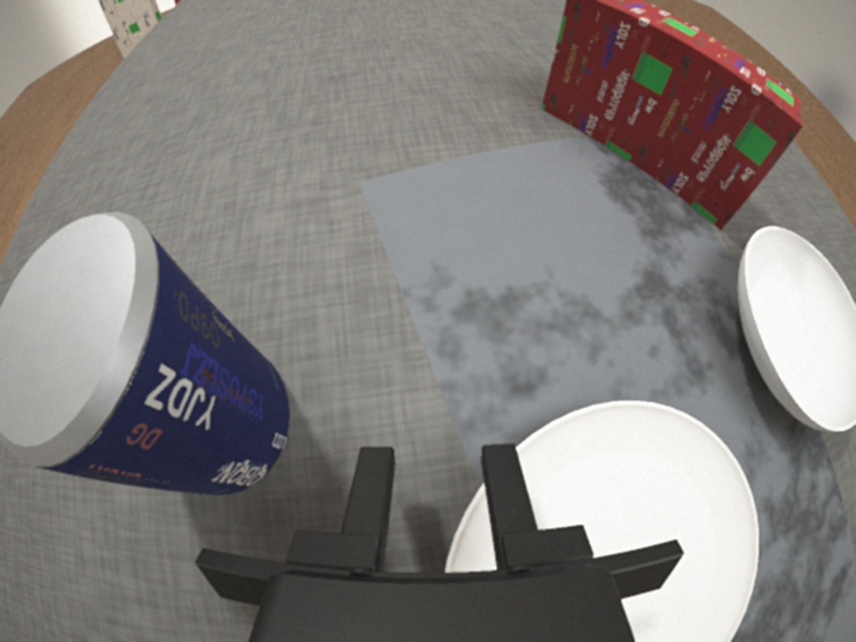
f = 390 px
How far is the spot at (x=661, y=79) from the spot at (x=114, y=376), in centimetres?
29 centimeters
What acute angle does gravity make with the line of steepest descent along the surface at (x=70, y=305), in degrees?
90 deg
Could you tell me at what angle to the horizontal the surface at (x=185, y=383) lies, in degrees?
90 deg
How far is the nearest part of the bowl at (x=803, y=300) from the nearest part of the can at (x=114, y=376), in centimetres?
23 centimeters
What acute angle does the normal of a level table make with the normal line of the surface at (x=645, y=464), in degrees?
0 deg
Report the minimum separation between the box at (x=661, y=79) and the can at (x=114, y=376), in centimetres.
26 centimeters
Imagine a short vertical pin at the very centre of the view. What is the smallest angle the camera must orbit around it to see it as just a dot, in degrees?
25 deg
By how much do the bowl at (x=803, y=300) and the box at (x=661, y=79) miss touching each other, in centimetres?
2 centimeters
